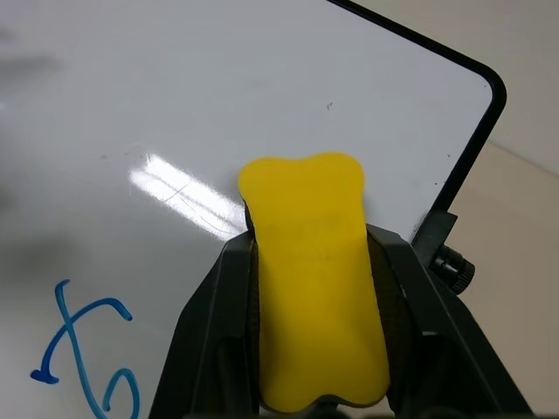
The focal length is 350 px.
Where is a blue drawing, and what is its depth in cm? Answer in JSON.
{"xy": [79, 353], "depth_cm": 10.1}
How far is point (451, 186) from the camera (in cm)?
11.6
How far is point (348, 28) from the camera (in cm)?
13.7
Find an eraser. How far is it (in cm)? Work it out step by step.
Position in the image: (314, 278)
Opposite edges: (300, 159), (326, 395)
Span in the image = sqrt((326 - 300)**2 + (395 - 159)**2) = 237 px
True span ~ 6.3 cm
Depth = focal length * true span / span in the image = 350 * 6.3 / 237 = 9.3 cm
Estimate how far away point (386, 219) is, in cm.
11.1
